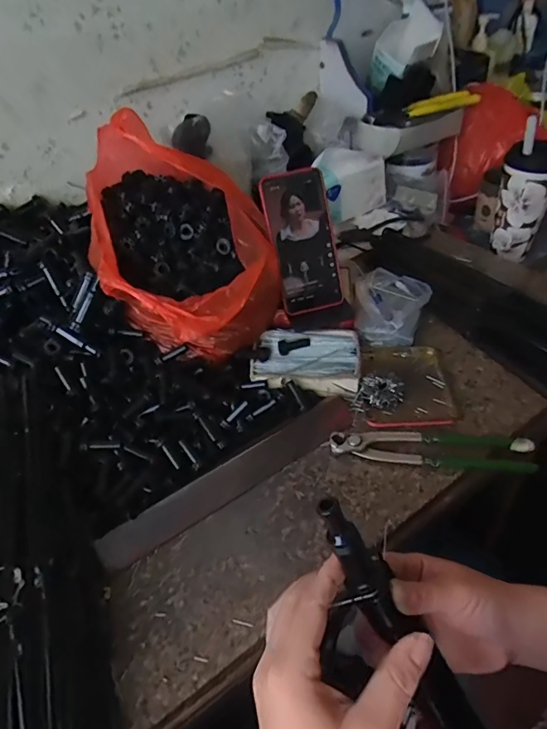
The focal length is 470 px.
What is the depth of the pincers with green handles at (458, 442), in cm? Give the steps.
Edges: (329, 441), (531, 452)
True span ~ 20.7 cm
Apparent span = sqrt((531 - 329)**2 + (452 - 441)**2) = 202 px
Distance = focal length * true span / apparent span = 470 * 20.7 / 202 = 48.2 cm
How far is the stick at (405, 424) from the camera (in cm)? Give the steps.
Edges: (367, 424), (453, 424)
True span ~ 9.3 cm
Apparent span = 453 - 367 = 86 px
Distance = focal length * true span / apparent span = 470 * 9.3 / 86 = 50.8 cm
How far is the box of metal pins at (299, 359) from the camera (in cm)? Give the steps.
Edges: (250, 362), (360, 363)
True span ~ 13.4 cm
Apparent span = sqrt((360 - 250)**2 + (363 - 362)**2) = 110 px
Distance = focal length * true span / apparent span = 470 * 13.4 / 110 = 57.3 cm
